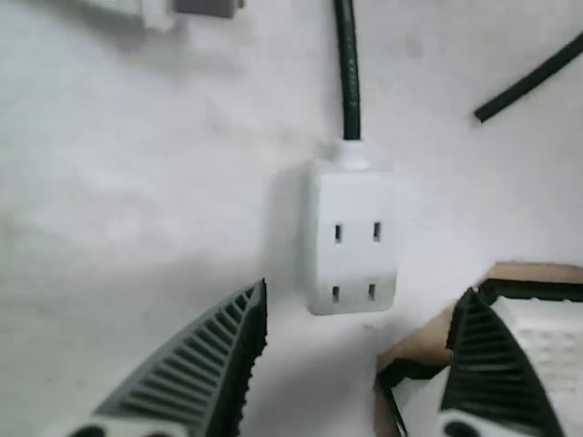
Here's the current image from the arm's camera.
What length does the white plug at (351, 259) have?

Around 2.4 in long.

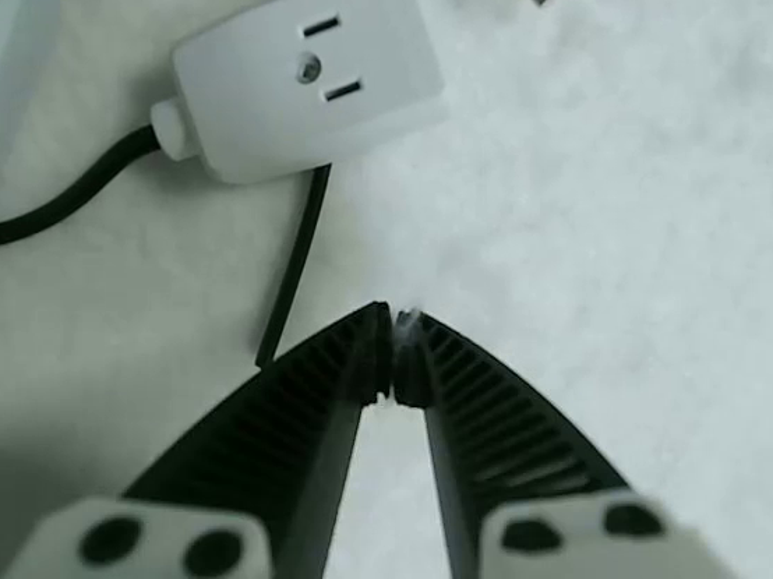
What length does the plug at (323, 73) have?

Around 2.0 in long.

